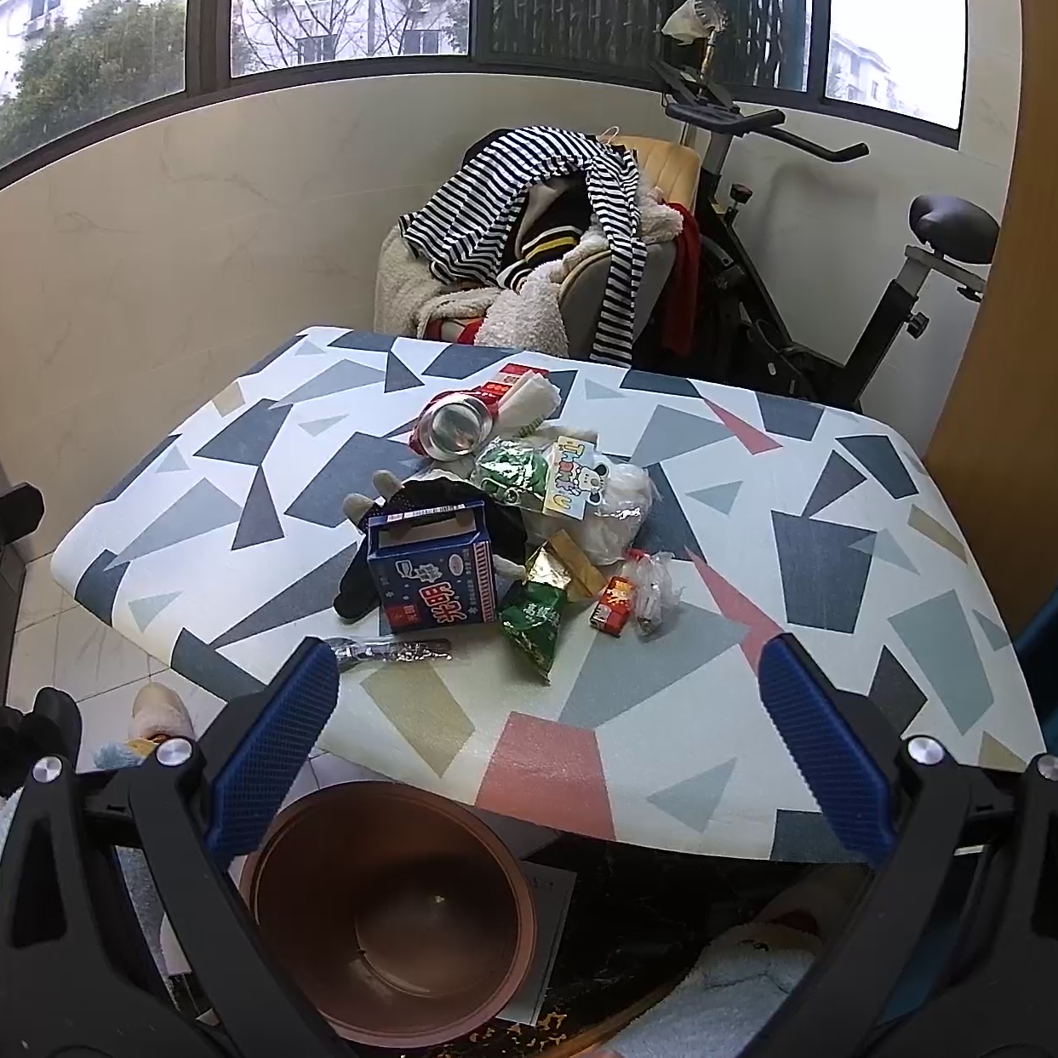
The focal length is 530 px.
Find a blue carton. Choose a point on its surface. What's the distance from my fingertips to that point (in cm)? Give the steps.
Where the fingertips would meet: at (554, 641), depth ≈ 12.9 cm
Blue carton: at (433, 571), depth ≈ 33.0 cm
Forward = object depth - fingertip depth = 33.0 - 12.9 = 20.1 cm
Right of the fingertips ≈ -7.6 cm
Down from the fingertips ≈ 1.1 cm
Distance = sqrt(forward^2 + right^2 + down^2) = sqrt(20.1^2 + (-7.6)^2 + 1.1^2) = 21.5 cm
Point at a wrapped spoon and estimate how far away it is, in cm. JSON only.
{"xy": [387, 653], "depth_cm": 34.7}
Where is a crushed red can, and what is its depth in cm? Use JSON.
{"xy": [453, 424], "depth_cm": 45.5}
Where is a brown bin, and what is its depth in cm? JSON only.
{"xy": [392, 904], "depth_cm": 46.9}
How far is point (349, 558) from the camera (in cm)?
41.7
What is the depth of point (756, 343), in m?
0.96
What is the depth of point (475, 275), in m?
1.01
